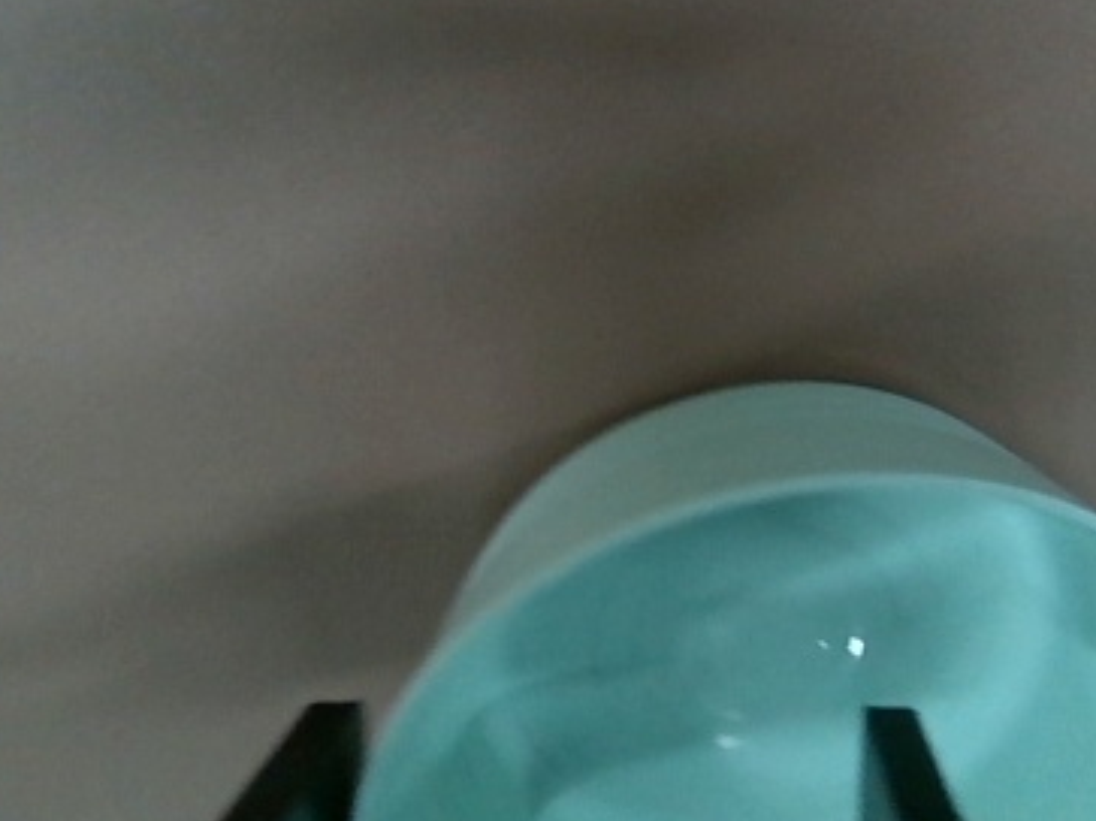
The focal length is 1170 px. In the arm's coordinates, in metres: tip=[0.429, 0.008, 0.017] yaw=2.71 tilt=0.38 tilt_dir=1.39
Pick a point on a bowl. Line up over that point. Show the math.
Bowl: pixel (819, 710)
Where the gripper would land: (608, 634)
Error right in the picture ≈ 0.036 m
Error up in the picture ≈ -0.020 m
Picture right, in the arm's axes = (cos(yaw), sin(yaw)) = (cos(2.71), sin(2.71)) = (-0.908, 0.418)
Picture up, in the arm's axes = (-sin(yaw), cos(yaw)) = (-0.418, -0.908)
Move = error right × picture right + error up × picture up = 0.036 × (-0.908, 0.418) + (-0.020) × (-0.418, -0.908) = (-0.024, 0.033) m
Goal = tip + move = (0.429, 0.008) + (-0.024, 0.033) = (0.405, 0.041) m
Distance to move = √((-0.024)² + 0.033²) = 0.041 m
Already lined up (within 0.02 m)? 0.041 ≥ 0.02, so no
